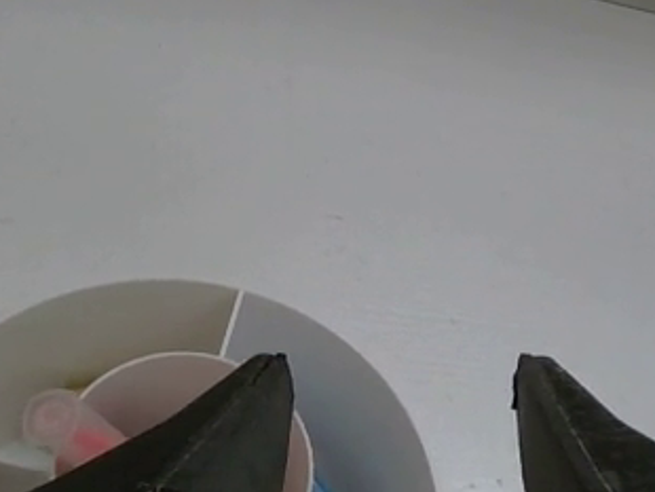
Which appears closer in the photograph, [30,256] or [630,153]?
[30,256]

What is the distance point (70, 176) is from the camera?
40.6cm

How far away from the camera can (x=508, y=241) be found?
448 mm

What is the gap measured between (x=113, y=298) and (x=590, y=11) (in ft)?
1.671

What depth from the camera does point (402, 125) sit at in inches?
19.28

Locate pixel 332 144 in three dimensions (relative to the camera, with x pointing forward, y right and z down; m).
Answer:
(0.465, 0.004, -0.056)

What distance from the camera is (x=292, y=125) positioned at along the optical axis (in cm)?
46.6

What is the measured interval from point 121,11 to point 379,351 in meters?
0.255

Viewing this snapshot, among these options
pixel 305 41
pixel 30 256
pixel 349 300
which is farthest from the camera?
pixel 305 41

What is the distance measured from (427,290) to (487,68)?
0.207m

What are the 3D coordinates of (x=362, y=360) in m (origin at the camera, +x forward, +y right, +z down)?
(0.261, 0.011, 0.036)

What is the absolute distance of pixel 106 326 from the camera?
0.266m

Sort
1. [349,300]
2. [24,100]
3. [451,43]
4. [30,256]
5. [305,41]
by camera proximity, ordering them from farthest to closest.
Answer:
1. [451,43]
2. [305,41]
3. [24,100]
4. [349,300]
5. [30,256]

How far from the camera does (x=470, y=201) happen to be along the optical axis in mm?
461

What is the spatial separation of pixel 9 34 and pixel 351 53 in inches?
7.56

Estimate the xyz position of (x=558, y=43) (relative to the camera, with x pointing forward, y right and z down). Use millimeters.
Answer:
(597, 170, -149)

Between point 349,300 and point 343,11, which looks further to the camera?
point 343,11

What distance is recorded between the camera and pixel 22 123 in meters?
0.421

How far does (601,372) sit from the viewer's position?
40.3 cm

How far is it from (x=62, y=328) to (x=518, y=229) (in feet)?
0.901

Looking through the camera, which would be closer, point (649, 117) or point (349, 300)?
point (349, 300)

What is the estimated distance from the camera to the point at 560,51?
0.591 m

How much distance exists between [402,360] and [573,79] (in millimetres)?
290
